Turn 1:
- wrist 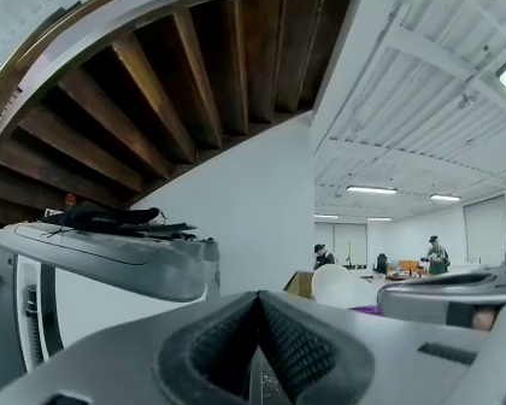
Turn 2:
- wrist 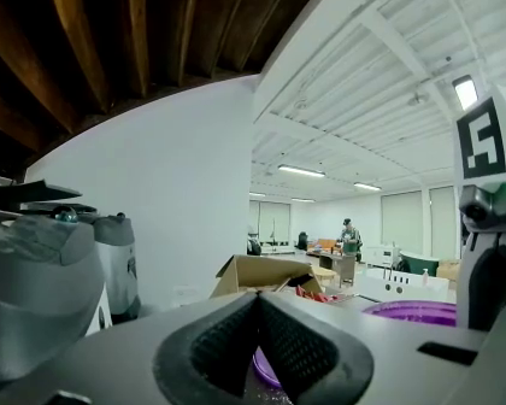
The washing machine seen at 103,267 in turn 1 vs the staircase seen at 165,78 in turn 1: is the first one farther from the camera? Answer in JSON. {"value": false}
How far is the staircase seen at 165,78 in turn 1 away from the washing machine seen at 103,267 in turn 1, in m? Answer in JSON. {"value_m": 1.022}
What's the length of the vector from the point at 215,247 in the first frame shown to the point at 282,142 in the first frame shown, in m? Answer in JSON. {"value_m": 1.180}
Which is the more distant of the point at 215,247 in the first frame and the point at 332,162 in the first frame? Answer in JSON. {"value": "point at 332,162 in the first frame"}
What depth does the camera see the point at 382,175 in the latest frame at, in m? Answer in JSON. {"value_m": 4.063}
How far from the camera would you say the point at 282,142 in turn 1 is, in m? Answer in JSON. {"value_m": 1.733}
